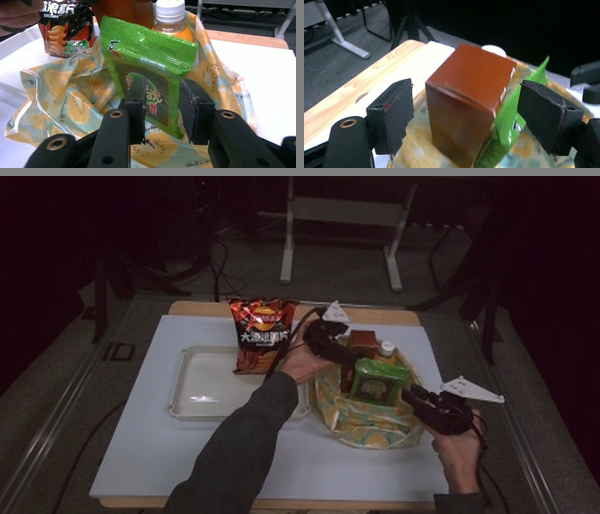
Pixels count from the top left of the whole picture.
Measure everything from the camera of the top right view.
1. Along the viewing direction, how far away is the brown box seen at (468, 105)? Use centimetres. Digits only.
8.9
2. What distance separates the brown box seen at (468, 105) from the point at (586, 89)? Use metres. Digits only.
0.145
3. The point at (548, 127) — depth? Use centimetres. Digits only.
7.4
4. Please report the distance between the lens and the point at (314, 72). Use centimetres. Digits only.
121.3
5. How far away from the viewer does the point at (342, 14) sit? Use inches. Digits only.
71.4
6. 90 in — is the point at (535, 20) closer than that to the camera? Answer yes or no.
yes
